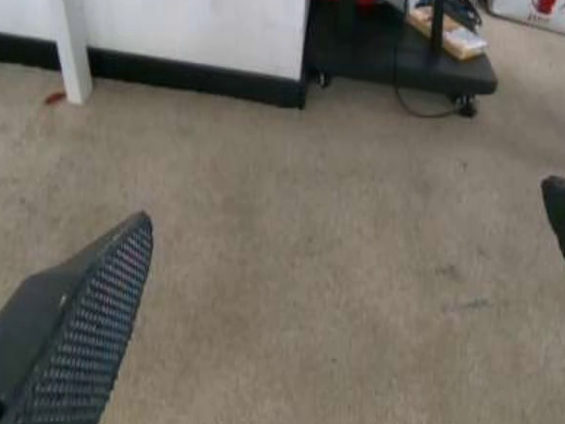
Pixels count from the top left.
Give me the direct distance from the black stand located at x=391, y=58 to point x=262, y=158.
Straight line: 34.6 centimeters.
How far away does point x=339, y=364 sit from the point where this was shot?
About 60.8 centimeters from the camera.
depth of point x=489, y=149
It's 95.0 centimeters away.
